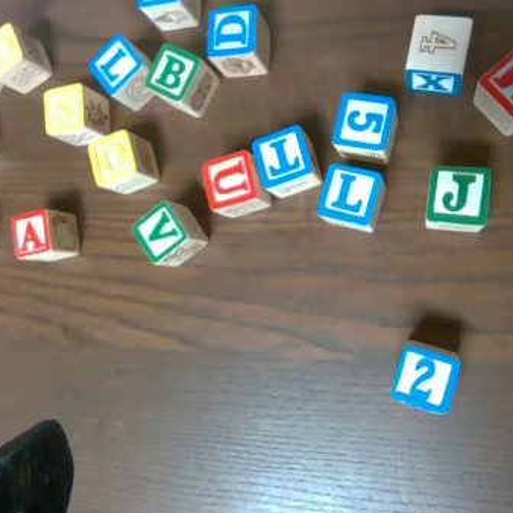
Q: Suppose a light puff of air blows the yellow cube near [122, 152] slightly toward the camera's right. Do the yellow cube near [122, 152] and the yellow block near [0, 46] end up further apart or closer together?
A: further apart
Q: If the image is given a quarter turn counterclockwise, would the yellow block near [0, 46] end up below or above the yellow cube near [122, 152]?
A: below
